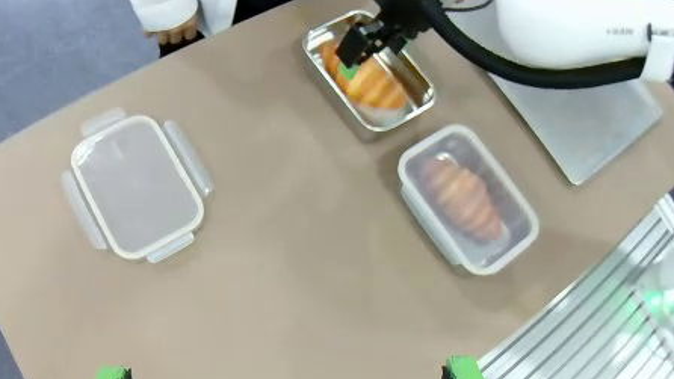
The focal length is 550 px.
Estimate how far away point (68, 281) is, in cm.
65.6
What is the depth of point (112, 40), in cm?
177.0
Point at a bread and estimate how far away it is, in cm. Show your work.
Location: (455, 189)
Opposite edges: (427, 161), (501, 235)
Apparent size = √((501 − 427)² + (235 − 161)²) = 105 px
Physical size ≈ 14.3 cm
Distance = focal length × physical size / apparent size = 550 × 14.3 / 105 = 74.9 cm
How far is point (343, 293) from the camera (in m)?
0.686
